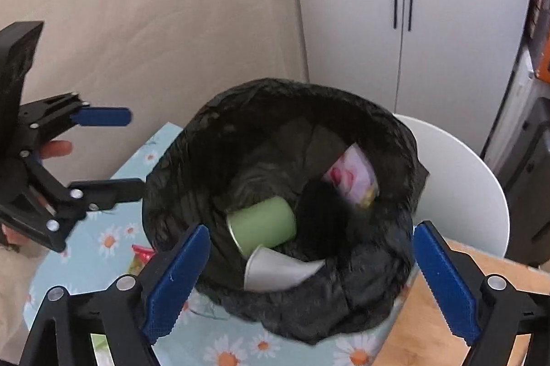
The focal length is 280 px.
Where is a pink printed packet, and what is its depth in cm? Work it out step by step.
Position in the image: (352, 177)
Edges: (341, 193), (370, 164)
Size in the image = √((370 − 341)² + (193 − 164)²) = 41 px
Physical size ≈ 4.8 cm
Distance from the camera = focal length × physical size ÷ size in the image = 280 × 4.8 ÷ 41 = 32.8 cm
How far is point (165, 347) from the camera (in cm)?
27.4
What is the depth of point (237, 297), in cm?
15.3
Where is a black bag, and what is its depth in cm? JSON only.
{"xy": [172, 166], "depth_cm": 25.9}
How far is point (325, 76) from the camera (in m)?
1.472
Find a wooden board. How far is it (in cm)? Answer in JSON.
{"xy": [441, 339], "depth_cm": 24.3}
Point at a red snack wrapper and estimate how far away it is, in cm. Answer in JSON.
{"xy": [142, 252], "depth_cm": 34.9}
